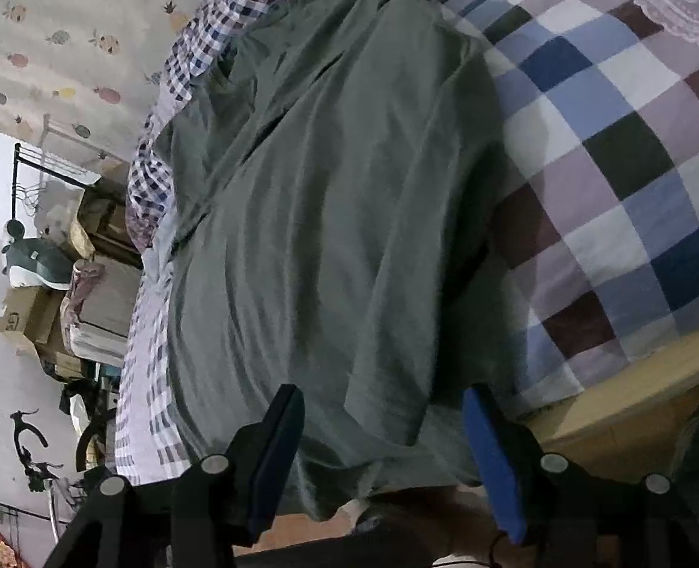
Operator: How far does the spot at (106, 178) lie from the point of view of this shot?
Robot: about 1.598 m
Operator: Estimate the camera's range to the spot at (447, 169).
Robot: about 0.119 m
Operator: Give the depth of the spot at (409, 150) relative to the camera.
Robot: about 0.148 m
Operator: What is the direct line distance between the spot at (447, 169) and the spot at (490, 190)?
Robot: about 0.018 m
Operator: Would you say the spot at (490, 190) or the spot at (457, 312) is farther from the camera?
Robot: the spot at (457, 312)
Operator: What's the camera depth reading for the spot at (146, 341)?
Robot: about 0.625 m
